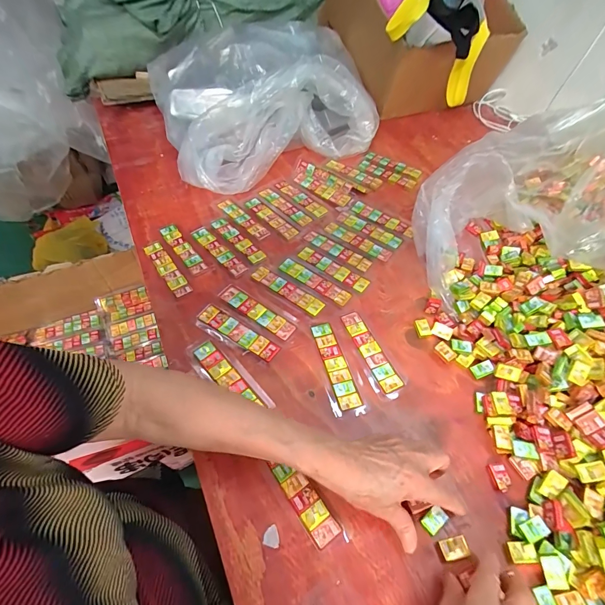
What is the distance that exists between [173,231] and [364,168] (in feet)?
1.295

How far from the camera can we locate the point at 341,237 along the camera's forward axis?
0.583 meters

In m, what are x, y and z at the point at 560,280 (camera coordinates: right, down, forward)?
(0.368, -0.031, 0.497)

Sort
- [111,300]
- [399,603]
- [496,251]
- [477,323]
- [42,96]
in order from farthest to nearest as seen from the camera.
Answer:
[42,96], [111,300], [496,251], [477,323], [399,603]

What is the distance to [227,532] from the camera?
1.112 feet

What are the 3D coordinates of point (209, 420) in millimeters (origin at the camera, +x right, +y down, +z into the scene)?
(-84, 107, 317)

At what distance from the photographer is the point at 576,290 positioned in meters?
0.459

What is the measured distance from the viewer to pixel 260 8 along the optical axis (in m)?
0.900

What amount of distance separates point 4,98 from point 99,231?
60.8cm

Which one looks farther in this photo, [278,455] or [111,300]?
[111,300]

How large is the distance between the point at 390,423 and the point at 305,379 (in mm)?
112

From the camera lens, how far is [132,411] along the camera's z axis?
1.036 ft

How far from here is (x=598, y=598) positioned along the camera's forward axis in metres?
0.306

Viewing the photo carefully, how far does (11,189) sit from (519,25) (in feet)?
5.183

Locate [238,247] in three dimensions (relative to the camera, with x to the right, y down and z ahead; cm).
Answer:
(-10.2, -8.7, 55.8)

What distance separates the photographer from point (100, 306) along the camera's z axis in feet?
2.579

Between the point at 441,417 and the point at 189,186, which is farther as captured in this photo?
the point at 189,186

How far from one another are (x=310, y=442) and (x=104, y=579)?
18.1 cm

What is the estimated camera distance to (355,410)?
40.7cm

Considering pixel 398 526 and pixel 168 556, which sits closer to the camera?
pixel 398 526

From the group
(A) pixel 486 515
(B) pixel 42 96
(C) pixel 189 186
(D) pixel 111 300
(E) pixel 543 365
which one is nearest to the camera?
(A) pixel 486 515

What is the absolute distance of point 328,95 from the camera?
644mm

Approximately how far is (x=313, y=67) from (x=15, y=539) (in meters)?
0.720
